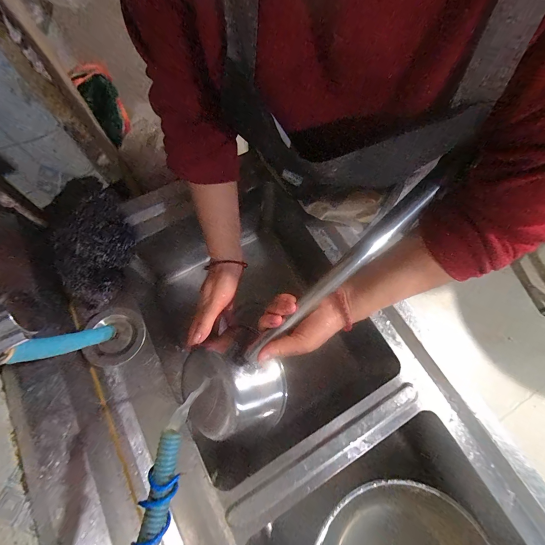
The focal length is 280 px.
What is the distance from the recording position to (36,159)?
0.481 metres

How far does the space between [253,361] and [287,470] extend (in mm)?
155

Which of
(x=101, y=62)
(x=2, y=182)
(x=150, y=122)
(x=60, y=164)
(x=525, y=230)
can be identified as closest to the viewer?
(x=525, y=230)

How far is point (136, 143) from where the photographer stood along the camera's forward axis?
0.851 meters

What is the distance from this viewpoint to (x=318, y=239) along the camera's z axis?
502 millimetres

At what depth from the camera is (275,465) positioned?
1.231ft

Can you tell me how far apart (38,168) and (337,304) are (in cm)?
55.9

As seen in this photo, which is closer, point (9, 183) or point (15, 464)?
point (15, 464)

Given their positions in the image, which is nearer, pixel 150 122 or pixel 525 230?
pixel 525 230

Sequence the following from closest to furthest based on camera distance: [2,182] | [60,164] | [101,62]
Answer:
1. [2,182]
2. [60,164]
3. [101,62]

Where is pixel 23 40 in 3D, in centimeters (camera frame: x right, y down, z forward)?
(-31.7, -29.5, 35.5)

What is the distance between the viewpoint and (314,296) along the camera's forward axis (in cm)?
34.0

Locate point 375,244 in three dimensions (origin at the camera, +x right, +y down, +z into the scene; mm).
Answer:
(120, -32, 325)

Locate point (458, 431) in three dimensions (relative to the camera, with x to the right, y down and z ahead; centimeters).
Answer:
(26.2, 22.5, 39.4)

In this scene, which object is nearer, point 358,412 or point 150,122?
point 358,412

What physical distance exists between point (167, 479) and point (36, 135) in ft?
1.784

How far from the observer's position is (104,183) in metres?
0.571

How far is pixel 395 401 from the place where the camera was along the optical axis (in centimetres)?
40.4

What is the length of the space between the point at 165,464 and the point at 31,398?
19.5 cm

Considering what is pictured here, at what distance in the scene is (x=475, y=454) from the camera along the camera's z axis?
38.3 cm

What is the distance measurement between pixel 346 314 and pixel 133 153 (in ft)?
2.753

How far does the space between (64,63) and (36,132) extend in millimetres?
324

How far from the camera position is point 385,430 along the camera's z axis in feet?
1.275
